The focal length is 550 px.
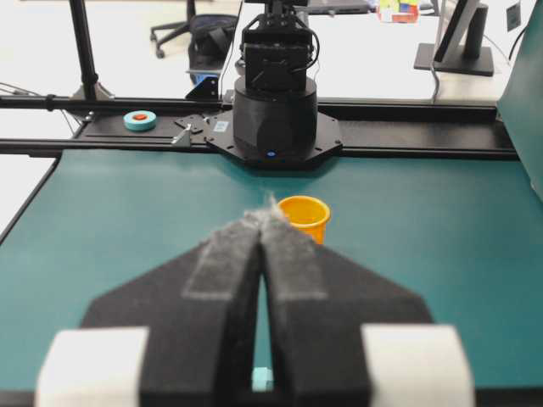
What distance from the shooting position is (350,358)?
0.085 metres

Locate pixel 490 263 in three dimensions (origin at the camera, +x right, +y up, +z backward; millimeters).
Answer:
(249, -58, -616)

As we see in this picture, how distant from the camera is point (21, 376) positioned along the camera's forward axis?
7.8 cm

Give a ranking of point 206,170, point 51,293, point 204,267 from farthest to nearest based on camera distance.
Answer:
point 206,170 > point 51,293 > point 204,267

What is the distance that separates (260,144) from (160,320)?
2.296 feet

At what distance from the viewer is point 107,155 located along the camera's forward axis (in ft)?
2.651

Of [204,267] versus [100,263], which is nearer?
[204,267]

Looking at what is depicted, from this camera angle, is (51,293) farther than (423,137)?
No

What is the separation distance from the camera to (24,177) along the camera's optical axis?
0.752 m

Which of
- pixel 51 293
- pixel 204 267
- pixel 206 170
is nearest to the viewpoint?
pixel 204 267

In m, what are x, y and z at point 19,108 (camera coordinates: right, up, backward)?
(-0.434, 0.180, -0.960)

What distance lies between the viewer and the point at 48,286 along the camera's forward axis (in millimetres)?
555

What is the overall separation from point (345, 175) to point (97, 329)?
2.360ft

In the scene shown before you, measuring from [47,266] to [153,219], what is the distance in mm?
138

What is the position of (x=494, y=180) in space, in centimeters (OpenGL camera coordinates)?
(32.3, 4.5, -78.7)

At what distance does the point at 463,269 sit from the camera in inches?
23.85

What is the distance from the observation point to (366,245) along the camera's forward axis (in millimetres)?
636

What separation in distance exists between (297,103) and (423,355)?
686 millimetres

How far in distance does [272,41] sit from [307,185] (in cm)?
19.4

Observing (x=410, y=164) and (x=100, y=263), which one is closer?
(x=100, y=263)

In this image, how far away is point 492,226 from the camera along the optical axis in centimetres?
68.1

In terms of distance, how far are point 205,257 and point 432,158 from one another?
30.48 inches

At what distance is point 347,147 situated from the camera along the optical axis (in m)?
0.839
